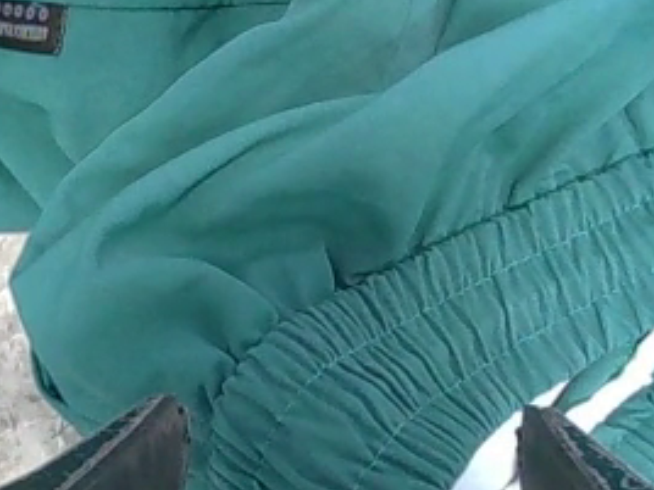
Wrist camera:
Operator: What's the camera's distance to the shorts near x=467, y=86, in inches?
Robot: About 7.8 in from the camera.
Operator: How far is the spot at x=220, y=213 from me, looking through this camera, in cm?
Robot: The spot at x=220, y=213 sits about 19.7 cm away.
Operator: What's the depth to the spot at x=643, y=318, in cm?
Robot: About 24.2 cm from the camera.
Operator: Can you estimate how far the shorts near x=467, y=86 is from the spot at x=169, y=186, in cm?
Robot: Straight line: 6.4 cm.
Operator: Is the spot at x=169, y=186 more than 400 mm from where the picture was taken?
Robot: no
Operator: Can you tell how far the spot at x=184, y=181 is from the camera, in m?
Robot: Close to 0.194 m.
